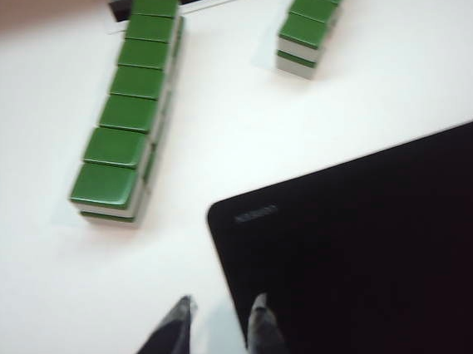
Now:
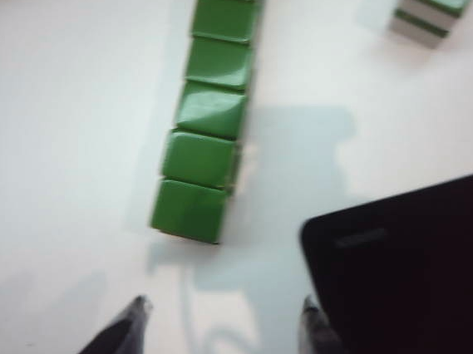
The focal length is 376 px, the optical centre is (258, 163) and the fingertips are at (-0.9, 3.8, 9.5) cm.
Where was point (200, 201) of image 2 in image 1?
[115, 177]
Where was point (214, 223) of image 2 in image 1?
[125, 193]
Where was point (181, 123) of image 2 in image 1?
[103, 122]
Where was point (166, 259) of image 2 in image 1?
[86, 247]
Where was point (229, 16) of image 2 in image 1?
[148, 52]
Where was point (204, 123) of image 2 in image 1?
[122, 121]
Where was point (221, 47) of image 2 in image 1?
[140, 71]
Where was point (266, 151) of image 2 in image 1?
[179, 154]
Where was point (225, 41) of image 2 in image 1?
[144, 68]
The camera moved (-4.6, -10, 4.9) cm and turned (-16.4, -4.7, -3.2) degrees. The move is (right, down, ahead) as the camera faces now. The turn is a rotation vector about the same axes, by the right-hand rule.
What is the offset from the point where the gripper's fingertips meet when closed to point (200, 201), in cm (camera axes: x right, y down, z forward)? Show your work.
Same point in image 1: (115, 177)
Lens distortion: small
With the camera's turn undone = (115, 177) rotated by (16.4, 4.7, 3.2) degrees = (148, 61)
Shift in y = 61 − 201 = -140 px
Pixels from centre = 61 − 163 = -102 px
Depth = (focal length × move down − pixels from centre × move ahead) ÷ shift = (376 × (-10) − (-102) × 4.9) ÷ (-140) = (-3760 − (-499.8)) ÷ (-140) = -3260.2 ÷ (-140) = 23.3 cm
Right of the camera = (x − centre x) × depth ÷ focal length = (200 − 258) × 23.3 ÷ 376 = -3.6 cm
Down from the camera = (y − centre y) × depth ÷ focal length = (201 − 163) × 23.3 ÷ 376 = 2.4 cm
Offset = (right, down, depth) − fingertips = (-3.6, 2.4, 23.3) − (-0.9, 3.8, 9.5) = (-2.7, -1.4, 13.8) cm
Between the fingers? no
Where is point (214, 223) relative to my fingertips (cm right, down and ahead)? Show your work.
Same point in image 1: (125, 193)
Lens distortion: small
With the camera's turn undone = (125, 193) rotated by (16.4, 4.7, 3.2) degrees = (158, 78)
Shift in y = 78 − 223 = -145 px
Pixels from centre = 78 − 163 = -85 px
Depth = (focal length × move down − pixels from centre × move ahead) ÷ shift = (376 × (-10) − (-85) × 4.9) ÷ (-145) = (-3760 − (-416.5)) ÷ (-145) = -3343.5 ÷ (-145) = 23.1 cm
Right of the camera = (x − centre x) × depth ÷ focal length = (214 − 258) × 23.1 ÷ 376 = -2.7 cm
Down from the camera = (y − centre y) × depth ÷ focal length = (223 − 163) × 23.1 ÷ 376 = 3.7 cm
Offset = (right, down, depth) − fingertips = (-2.7, 3.7, 23.1) − (-0.9, 3.8, 9.5) = (-1.8, -0.1, 13.6) cm
Between the fingers? no
